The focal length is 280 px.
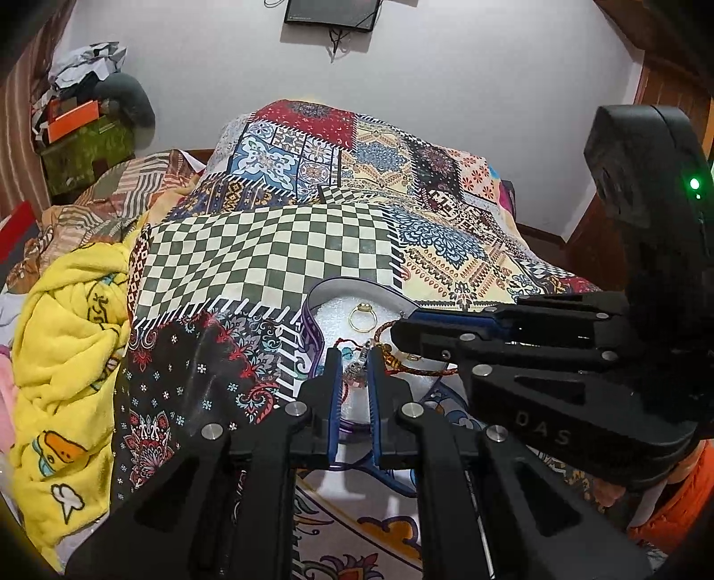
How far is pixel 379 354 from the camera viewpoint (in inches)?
4.63

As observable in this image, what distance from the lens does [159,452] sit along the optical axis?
0.415 ft

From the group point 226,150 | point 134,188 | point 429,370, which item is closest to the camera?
point 429,370

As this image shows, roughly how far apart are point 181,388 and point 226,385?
0.035 m

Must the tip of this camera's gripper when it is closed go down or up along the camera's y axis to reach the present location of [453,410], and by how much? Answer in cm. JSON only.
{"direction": "down", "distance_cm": 4.9}

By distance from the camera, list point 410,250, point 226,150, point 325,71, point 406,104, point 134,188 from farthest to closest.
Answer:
point 406,104, point 325,71, point 134,188, point 226,150, point 410,250

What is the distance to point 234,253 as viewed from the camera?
0.700 feet

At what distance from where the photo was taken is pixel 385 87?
1.058 metres

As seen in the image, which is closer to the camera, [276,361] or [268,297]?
[276,361]

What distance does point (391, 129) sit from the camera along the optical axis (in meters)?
0.643

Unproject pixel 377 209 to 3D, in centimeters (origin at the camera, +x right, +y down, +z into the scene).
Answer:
(2.0, -8.4, 28.4)

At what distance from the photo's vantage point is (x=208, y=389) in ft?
0.473

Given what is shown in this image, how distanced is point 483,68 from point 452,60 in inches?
6.92

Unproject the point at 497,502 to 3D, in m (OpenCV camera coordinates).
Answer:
(0.034, 0.052, 0.044)

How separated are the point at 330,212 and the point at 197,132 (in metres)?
1.377

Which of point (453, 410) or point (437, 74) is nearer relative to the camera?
point (453, 410)

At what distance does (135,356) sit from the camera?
0.536ft

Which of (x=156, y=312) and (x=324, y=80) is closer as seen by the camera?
(x=156, y=312)

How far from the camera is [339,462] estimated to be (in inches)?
4.95

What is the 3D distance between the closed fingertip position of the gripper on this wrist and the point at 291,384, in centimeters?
5.4

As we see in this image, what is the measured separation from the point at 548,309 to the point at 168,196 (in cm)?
54.2

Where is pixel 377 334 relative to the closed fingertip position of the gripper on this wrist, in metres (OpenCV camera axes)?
(0.012, -0.006, 0.038)

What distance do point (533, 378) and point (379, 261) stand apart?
0.176 m

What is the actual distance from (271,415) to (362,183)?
486mm

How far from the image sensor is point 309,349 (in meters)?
0.162

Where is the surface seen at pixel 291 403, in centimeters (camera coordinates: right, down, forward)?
(-2.1, 3.6, 7.8)

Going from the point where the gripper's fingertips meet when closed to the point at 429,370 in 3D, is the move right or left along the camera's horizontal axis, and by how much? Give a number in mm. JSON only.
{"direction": "right", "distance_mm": 41}
